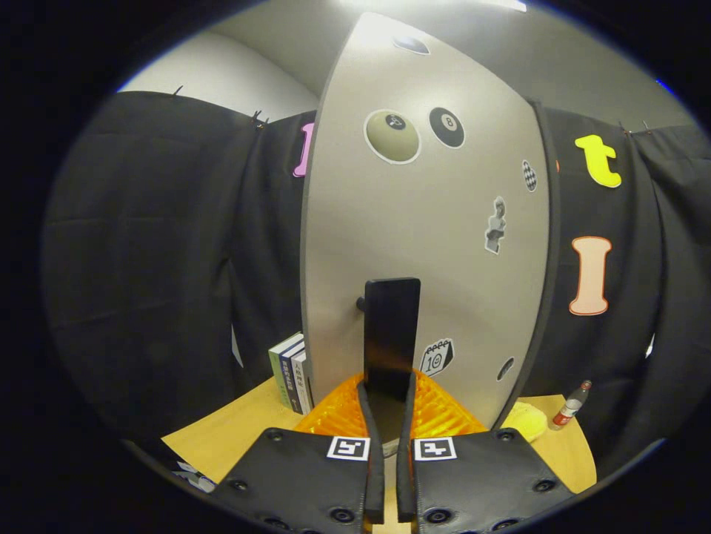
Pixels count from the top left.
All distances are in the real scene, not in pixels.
**Question:** Let me check the distance from the spot at pixel x=566, y=366 to the spot at pixel x=590, y=242.
**Answer:** 0.489 m

**Question:** The spot at pixel x=393, y=285 is how far from the camera?
**Answer:** 0.112 m

**Question:** State how much farther from the camera the spot at pixel x=221, y=305 is than the spot at pixel x=566, y=366.
**Answer:** 0.305 m

**Question:** How far off is the spot at pixel x=590, y=242 from whoever took this picture?
**Answer:** 0.478 m

**Question:** I want to know how far the spot at pixel x=212, y=294 is from the camera.
**Answer:** 0.801 m

**Question:** Estimate the camera's range to the spot at pixel x=594, y=337.
**Answer:** 0.471 m

